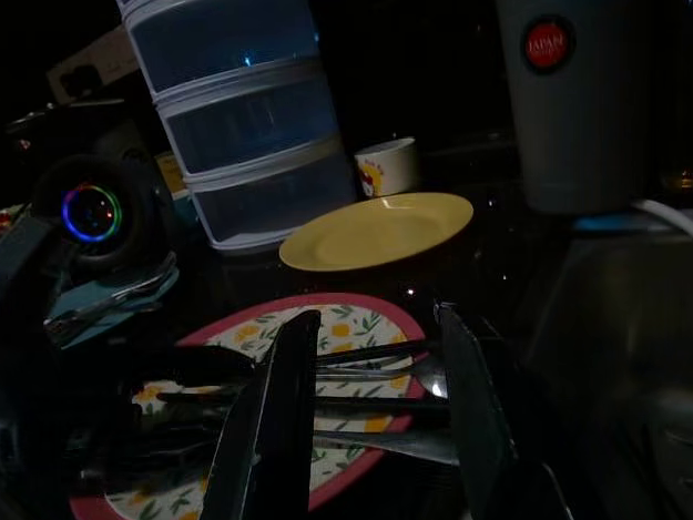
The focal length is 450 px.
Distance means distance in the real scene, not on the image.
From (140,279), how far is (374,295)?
1.100 ft

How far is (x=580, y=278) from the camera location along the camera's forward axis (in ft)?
1.318

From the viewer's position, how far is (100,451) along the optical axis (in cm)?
23.3

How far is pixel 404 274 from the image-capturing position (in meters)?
0.403

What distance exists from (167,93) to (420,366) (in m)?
0.464

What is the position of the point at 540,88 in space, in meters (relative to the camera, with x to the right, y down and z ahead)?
(0.172, -0.153, 0.395)

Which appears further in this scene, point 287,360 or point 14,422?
point 14,422

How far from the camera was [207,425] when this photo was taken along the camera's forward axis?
0.820ft

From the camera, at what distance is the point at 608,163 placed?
1.317ft

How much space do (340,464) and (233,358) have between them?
0.350ft

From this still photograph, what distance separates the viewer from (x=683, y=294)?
391 millimetres

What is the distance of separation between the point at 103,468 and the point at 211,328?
15.1 centimetres

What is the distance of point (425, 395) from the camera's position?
0.226m

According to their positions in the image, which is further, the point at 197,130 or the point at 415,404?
the point at 197,130

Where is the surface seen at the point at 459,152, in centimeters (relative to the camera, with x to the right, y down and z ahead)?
(15.0, -14.4, 59.3)

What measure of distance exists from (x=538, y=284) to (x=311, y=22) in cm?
45.1

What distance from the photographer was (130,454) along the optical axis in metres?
0.240

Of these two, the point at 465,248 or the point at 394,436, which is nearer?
the point at 394,436

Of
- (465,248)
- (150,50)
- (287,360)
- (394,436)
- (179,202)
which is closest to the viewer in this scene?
(287,360)

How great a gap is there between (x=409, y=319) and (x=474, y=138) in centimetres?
39.3

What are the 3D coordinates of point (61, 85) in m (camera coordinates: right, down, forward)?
(-0.646, -0.395, 1.003)

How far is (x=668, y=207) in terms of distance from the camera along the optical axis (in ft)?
1.325

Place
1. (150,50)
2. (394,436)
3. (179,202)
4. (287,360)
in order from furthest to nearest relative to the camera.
(179,202) > (150,50) > (394,436) > (287,360)
